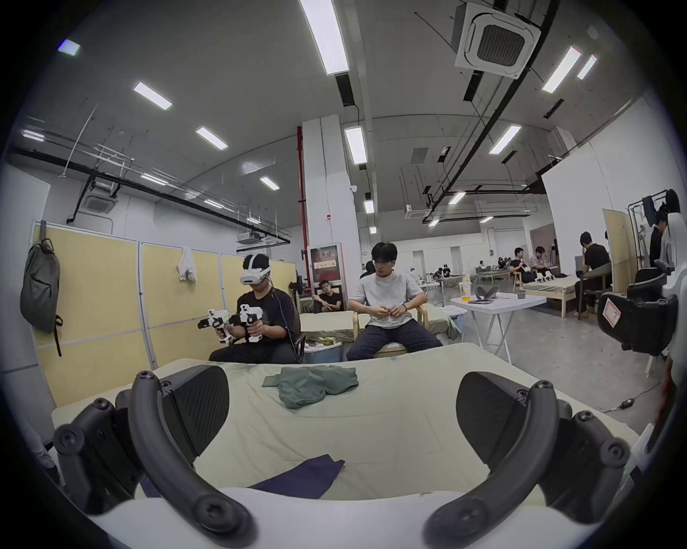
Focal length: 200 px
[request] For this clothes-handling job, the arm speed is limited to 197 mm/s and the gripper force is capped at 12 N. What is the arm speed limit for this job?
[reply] The arm speed is limited to 197 mm/s.
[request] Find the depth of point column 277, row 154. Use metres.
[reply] 5.35 metres
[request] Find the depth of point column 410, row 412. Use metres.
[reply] 0.54 metres
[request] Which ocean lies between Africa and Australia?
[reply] The Indian Ocean
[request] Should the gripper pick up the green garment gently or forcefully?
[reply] Gently
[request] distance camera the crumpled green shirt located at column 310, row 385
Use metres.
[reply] 0.76 metres
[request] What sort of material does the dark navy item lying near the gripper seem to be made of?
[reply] Fabric
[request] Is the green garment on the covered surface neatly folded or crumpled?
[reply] Crumpled
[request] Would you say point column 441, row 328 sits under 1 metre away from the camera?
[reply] no
